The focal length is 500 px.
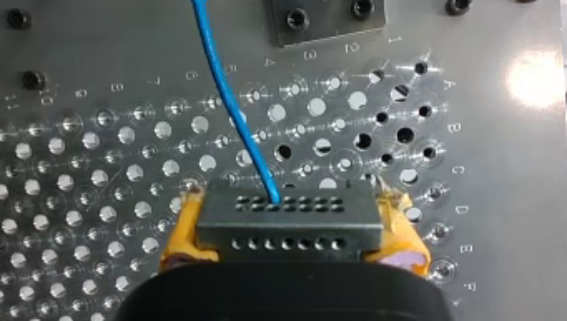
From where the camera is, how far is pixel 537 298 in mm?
244

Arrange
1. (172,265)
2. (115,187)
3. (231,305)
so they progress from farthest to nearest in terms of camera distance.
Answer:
(115,187), (172,265), (231,305)

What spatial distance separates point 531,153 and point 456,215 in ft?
0.146

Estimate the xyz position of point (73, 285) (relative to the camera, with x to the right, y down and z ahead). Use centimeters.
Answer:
(-11.9, 7.1, 28.2)

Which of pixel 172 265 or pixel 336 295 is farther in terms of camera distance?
pixel 172 265

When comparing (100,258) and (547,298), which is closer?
(547,298)

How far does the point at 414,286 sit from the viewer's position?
8.4 cm

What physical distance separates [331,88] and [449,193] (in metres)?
0.077

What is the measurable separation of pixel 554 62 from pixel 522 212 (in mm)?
70

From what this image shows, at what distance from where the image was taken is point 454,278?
0.817 feet

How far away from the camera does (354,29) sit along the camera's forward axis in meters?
0.231

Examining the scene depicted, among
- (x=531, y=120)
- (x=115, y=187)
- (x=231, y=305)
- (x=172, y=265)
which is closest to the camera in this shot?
(x=231, y=305)

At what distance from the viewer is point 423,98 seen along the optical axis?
0.237 metres

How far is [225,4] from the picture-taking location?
0.800 feet

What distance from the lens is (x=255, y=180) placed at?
0.255 metres

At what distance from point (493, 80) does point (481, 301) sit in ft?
0.360

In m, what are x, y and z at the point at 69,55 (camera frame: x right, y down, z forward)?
(-0.110, -0.054, 0.260)

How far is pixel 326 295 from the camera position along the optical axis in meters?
0.081

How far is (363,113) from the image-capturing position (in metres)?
0.243

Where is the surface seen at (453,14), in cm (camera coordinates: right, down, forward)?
(7.7, -6.6, 22.8)

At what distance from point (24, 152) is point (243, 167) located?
122mm

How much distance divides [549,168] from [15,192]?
27.7cm

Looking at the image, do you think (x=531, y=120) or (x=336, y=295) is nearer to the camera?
(x=336, y=295)
